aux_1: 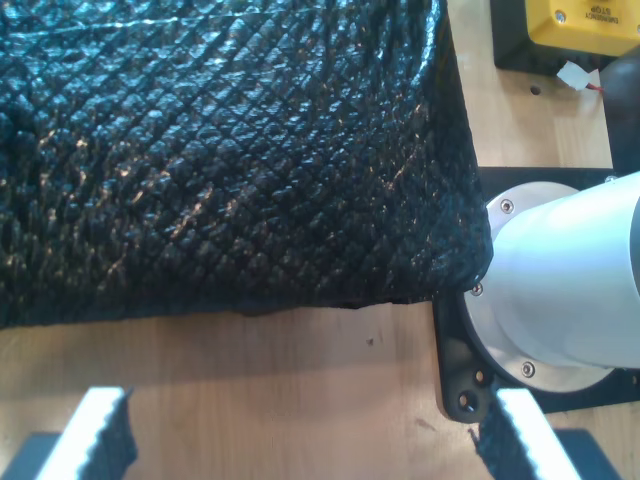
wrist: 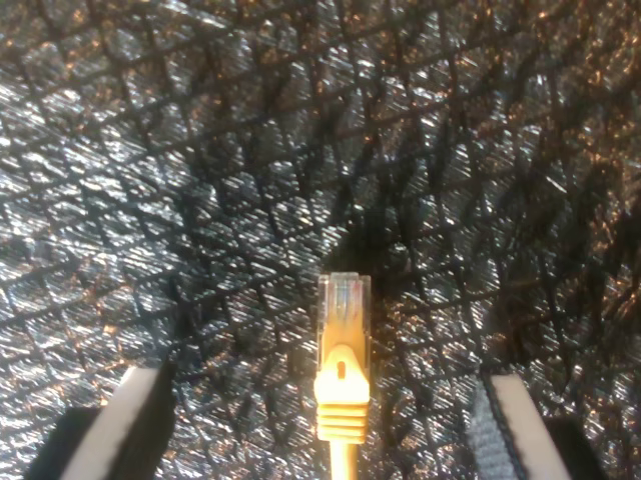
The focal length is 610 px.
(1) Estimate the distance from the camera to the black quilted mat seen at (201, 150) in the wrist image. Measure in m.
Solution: 0.127 m
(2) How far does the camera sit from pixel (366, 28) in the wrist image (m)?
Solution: 0.118 m
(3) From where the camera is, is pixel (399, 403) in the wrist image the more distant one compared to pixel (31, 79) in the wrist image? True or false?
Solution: true
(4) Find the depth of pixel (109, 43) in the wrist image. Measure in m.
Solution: 0.120 m
